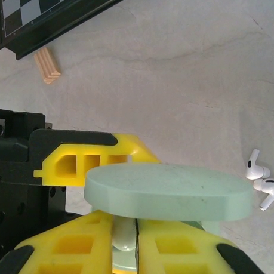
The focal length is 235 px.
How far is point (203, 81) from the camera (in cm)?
29.1
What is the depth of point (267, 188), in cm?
23.2
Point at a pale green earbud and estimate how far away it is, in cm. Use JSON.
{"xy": [124, 239], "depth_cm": 8.6}
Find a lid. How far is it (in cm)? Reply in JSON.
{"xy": [168, 192], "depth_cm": 6.7}
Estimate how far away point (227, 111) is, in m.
0.27
